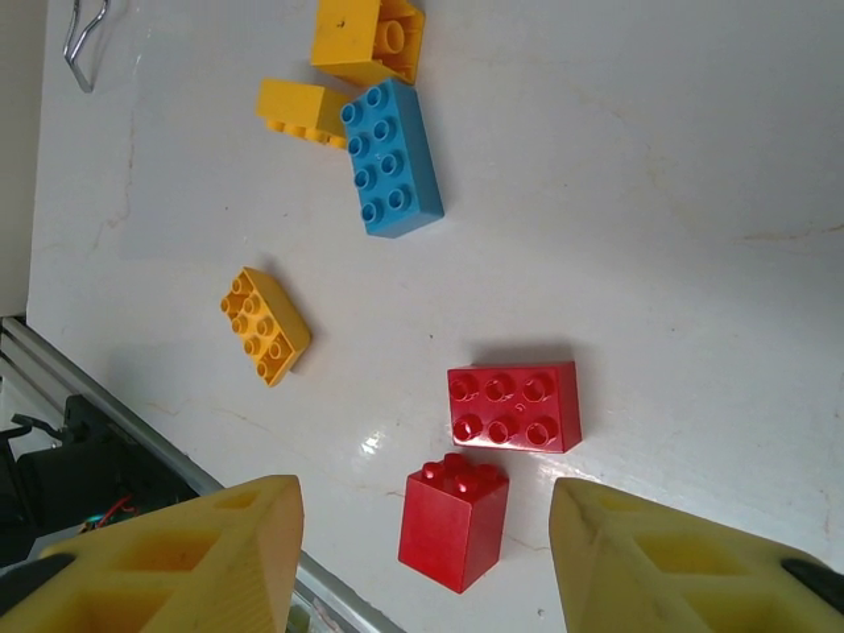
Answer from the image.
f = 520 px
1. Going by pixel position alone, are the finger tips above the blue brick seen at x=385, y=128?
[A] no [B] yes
A
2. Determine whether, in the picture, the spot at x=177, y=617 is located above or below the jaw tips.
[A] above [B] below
B
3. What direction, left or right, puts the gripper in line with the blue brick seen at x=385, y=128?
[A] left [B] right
A
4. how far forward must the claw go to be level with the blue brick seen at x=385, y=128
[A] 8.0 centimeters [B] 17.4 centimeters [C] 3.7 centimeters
B
